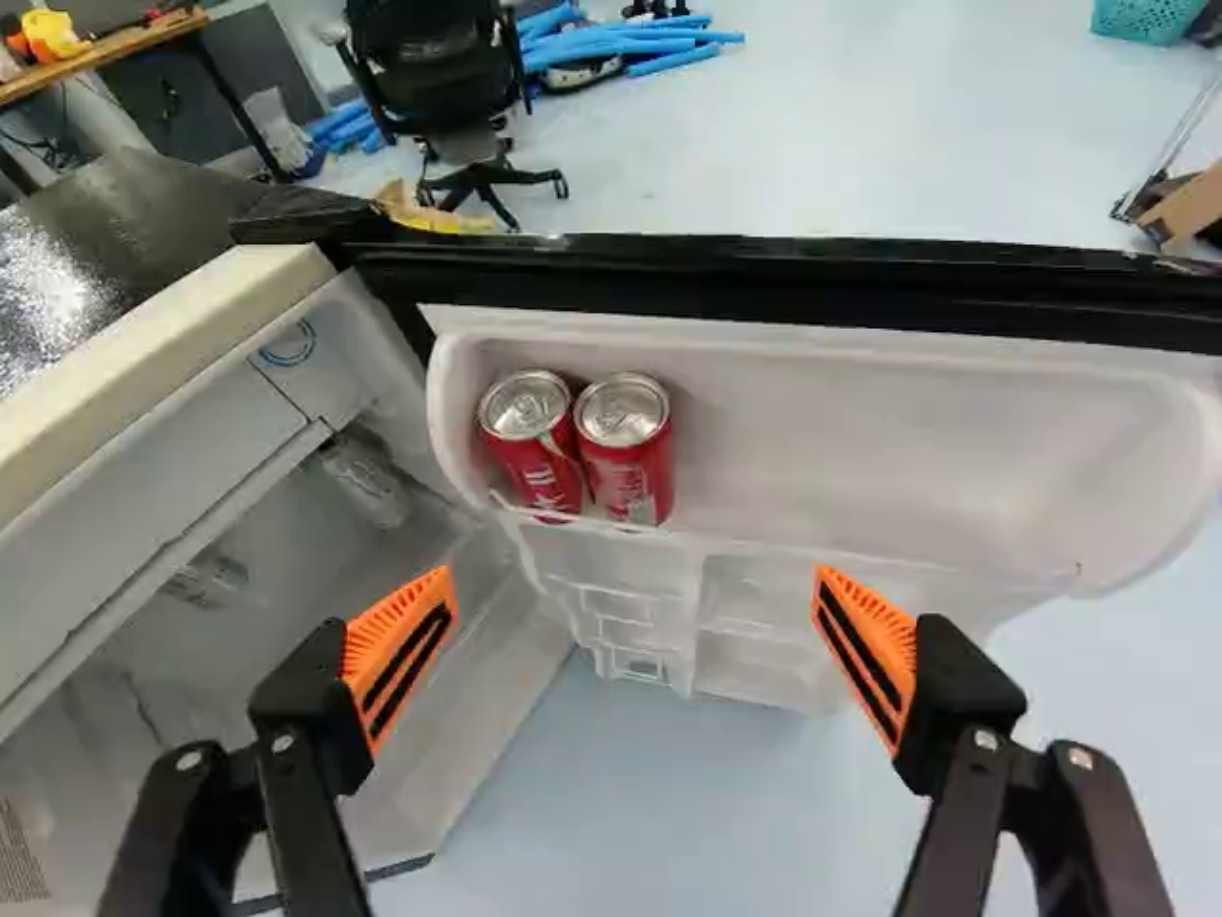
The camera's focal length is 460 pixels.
Please compute the straight-line distance between the door shelf located at 879,447 and the soda can located at 627,455. (Unit: cm)
~15.2 cm
Judging by the image, how wide do you think the soda can located at 627,455 is? (Unit: cm)
~5.3 cm
Whats the length of the soda can located at 627,455
(Unit: cm)
~9.3 cm
